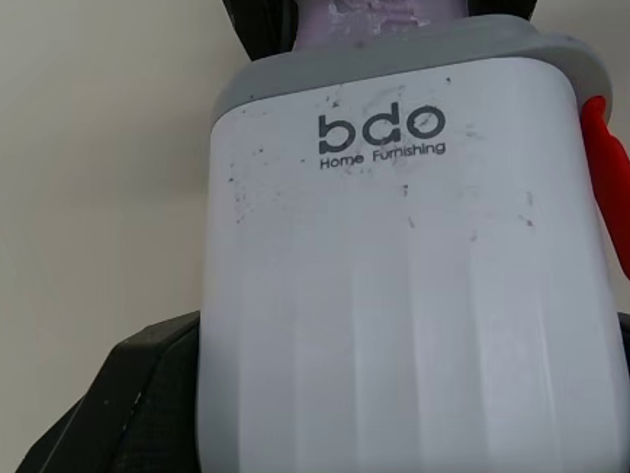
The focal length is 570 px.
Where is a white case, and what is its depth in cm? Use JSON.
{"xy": [415, 408], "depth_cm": 6.7}
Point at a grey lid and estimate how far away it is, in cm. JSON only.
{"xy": [476, 38], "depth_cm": 8.6}
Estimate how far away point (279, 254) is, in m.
0.08
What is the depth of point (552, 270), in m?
0.07
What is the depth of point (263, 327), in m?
0.07
